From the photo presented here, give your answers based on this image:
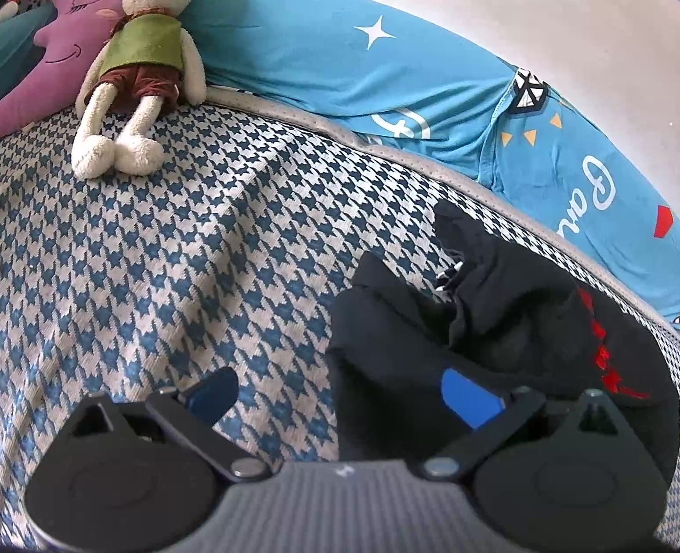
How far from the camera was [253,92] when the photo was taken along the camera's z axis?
14.59 inches

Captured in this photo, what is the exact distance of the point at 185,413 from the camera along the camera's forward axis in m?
0.08

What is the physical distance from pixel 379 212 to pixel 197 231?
166 mm

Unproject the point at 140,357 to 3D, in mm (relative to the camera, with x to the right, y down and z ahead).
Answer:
(-122, 48, 170)

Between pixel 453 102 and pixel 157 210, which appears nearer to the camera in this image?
pixel 157 210

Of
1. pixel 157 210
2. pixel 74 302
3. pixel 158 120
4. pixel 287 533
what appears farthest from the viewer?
pixel 158 120

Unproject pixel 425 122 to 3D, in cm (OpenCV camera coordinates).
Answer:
(10.4, -18.9, 36.0)

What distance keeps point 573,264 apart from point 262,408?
0.43 m

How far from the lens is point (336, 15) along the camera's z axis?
1.013ft

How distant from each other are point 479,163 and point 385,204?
0.16 m

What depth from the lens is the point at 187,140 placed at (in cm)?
30.0

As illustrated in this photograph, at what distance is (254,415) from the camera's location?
0.577 feet

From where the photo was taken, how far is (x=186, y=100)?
33.1 centimetres

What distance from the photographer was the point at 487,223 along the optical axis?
35.1 cm

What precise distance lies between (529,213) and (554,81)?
0.716 feet

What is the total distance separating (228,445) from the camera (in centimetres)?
6.5

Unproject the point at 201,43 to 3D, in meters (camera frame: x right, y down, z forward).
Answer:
(-0.189, -0.322, 0.335)

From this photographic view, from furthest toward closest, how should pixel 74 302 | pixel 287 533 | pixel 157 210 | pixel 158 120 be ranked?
pixel 158 120 → pixel 157 210 → pixel 74 302 → pixel 287 533

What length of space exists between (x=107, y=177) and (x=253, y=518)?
323mm

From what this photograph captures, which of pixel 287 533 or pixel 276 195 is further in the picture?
pixel 276 195

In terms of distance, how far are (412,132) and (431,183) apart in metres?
0.07

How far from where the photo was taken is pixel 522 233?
1.206 ft

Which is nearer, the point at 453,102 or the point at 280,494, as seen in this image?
the point at 280,494
